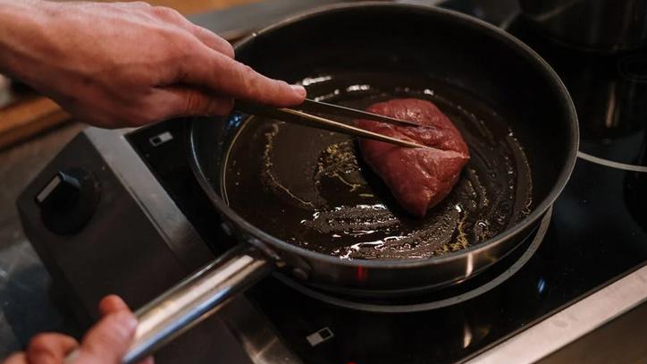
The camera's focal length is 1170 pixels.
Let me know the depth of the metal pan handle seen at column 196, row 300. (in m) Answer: 0.730 m
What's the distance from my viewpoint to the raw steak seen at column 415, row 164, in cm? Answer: 86.7 cm
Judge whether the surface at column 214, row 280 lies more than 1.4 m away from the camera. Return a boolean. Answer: false
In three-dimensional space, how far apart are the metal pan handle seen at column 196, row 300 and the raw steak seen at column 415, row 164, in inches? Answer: 8.9 in
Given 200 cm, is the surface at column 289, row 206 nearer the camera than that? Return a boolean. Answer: true
